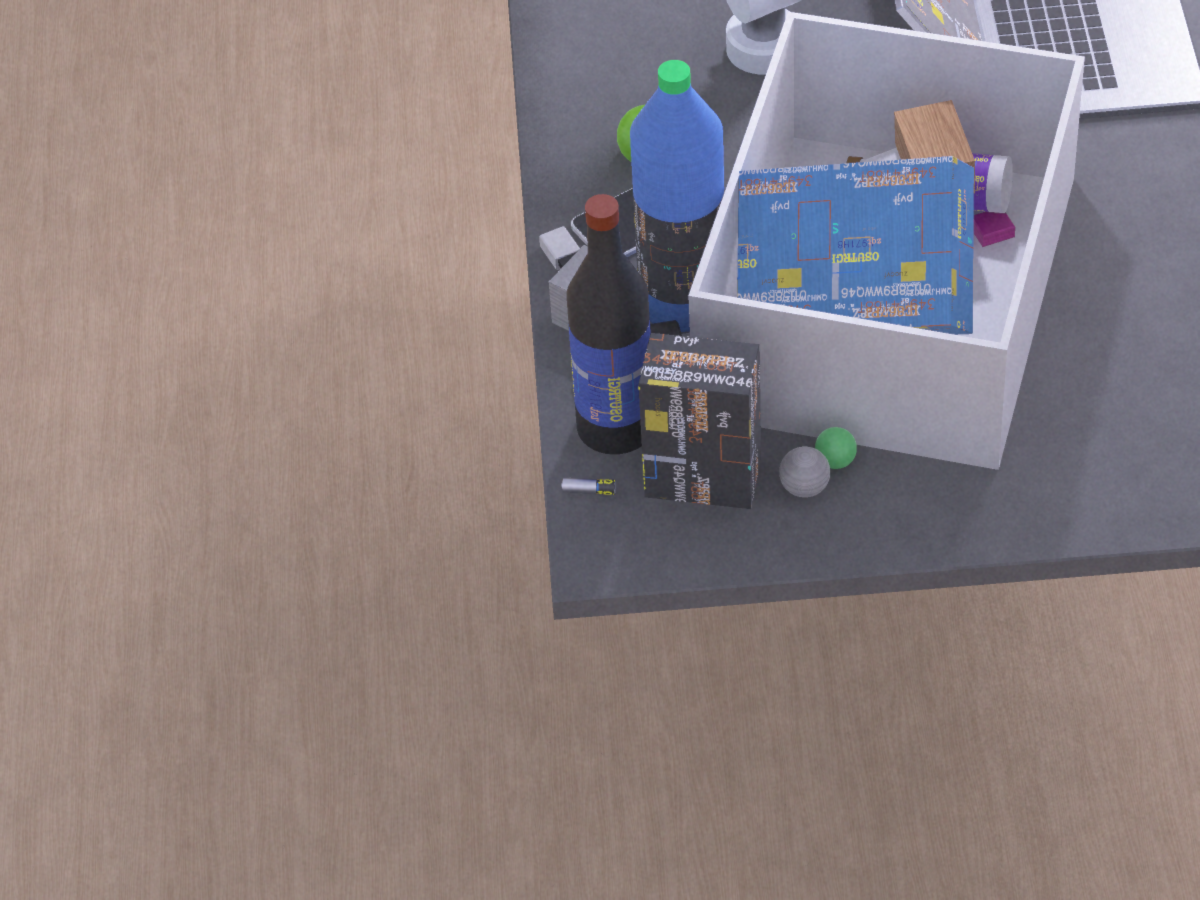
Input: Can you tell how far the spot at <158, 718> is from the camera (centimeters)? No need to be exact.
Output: ~402 centimetres.
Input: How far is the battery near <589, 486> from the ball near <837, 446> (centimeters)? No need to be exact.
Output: ~24 centimetres.
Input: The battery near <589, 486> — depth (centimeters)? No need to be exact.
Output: ~315 centimetres.
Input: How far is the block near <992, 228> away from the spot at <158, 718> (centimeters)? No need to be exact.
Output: ~128 centimetres.
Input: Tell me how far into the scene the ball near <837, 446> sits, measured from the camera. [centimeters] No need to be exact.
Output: ~314 centimetres.
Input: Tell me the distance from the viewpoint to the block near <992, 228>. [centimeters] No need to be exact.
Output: ~334 centimetres.
